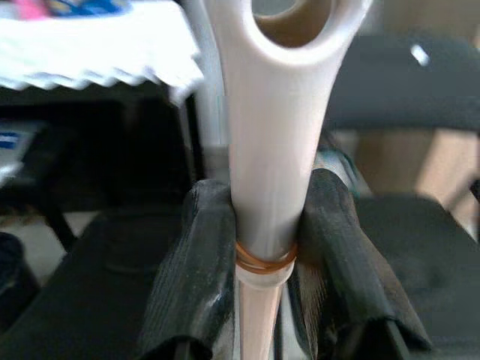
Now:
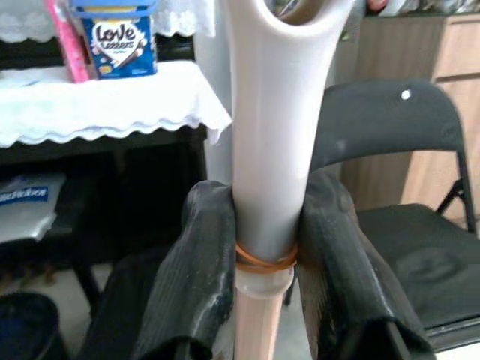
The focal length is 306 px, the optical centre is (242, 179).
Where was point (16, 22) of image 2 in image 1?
out of view
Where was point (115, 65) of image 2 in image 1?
[73, 3]
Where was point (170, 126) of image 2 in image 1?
[130, 80]
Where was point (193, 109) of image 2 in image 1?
[151, 60]
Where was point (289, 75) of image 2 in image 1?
moved
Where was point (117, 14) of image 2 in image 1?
out of view
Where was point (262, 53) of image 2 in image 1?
moved
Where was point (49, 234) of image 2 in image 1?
[14, 182]
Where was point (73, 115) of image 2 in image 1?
[22, 59]
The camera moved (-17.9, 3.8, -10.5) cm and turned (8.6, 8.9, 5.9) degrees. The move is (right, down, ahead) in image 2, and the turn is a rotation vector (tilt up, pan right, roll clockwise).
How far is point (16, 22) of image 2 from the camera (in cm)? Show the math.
Same point in image 1: out of view, so can't triangulate
Depth by eye ≈ 79.2 cm
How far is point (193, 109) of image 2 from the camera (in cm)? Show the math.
Same point in image 1: (151, 60)
Lens distortion: small
Corrected for the turn = (151, 60) rotated by (-8.6, -8.9, -5.9) degrees = (92, 117)
Disparity in x = 92 - 193 = -101 px
Pixels from centre = 92 - 242 = -150 px
Depth = (focal length · move right - pixels from centre · move ahead) / disparity = (306 · (-17.9) - (-150) · (-10.5)) / (-101) = (-5477.4 - 1575) / (-101) = -7052.4 / (-101) = 69.8 cm
